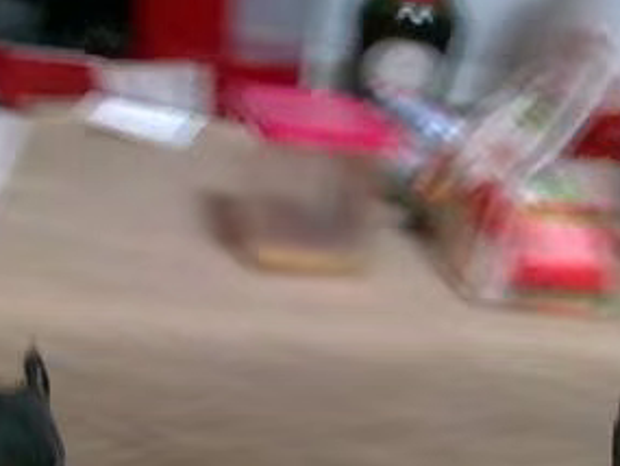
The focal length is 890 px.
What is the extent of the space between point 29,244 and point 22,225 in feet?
0.085

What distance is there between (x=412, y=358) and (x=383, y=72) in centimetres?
48.2

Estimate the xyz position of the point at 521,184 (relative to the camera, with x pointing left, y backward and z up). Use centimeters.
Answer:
(-8.8, -37.9, 2.0)

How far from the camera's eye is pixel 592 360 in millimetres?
362

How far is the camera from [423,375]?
34.5 centimetres

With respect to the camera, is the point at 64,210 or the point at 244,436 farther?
the point at 64,210

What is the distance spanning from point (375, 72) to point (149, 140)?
0.272m

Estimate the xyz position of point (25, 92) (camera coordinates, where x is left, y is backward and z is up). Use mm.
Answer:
(203, -627, 99)

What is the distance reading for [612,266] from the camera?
384 millimetres

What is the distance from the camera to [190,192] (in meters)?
0.491

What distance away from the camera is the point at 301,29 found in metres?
0.676

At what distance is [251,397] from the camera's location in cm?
33.6

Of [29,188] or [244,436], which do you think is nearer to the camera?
[244,436]

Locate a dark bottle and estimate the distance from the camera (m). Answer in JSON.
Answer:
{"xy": [410, 7], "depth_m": 0.775}

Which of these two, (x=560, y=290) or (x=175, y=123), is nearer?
(x=560, y=290)

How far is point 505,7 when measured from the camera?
899mm

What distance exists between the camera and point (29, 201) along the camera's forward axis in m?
0.442

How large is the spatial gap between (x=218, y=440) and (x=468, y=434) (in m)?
0.101
